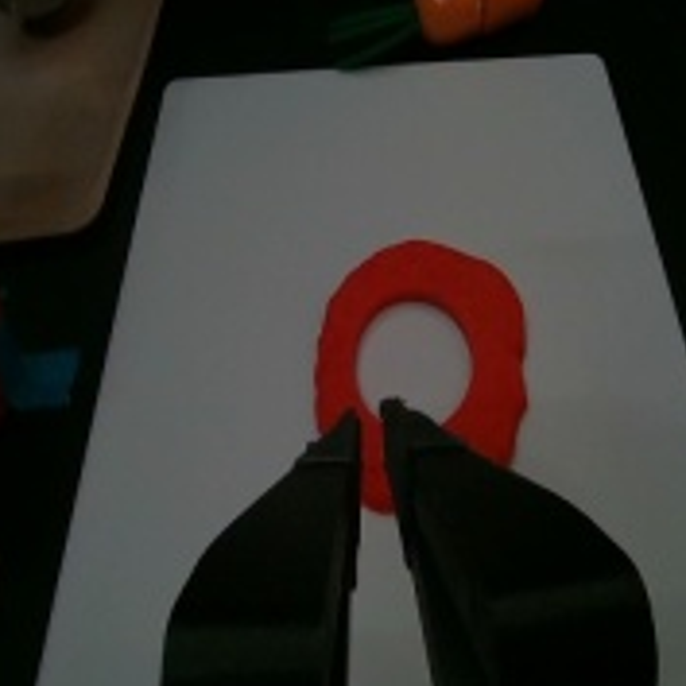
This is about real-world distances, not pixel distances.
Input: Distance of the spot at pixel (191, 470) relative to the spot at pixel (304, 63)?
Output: 20.7 centimeters
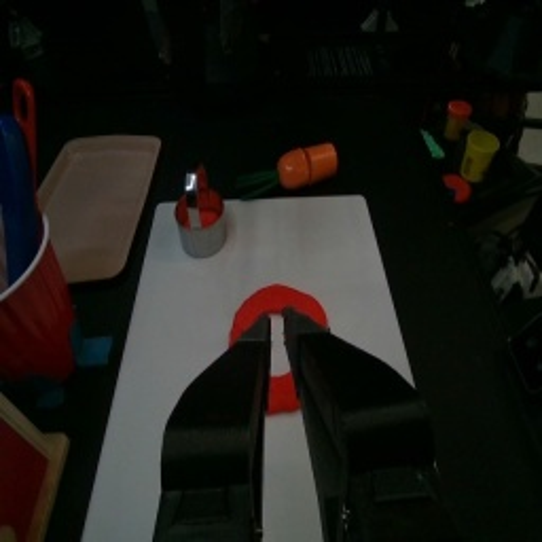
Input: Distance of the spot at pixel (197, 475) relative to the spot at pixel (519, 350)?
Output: 32.6 centimeters
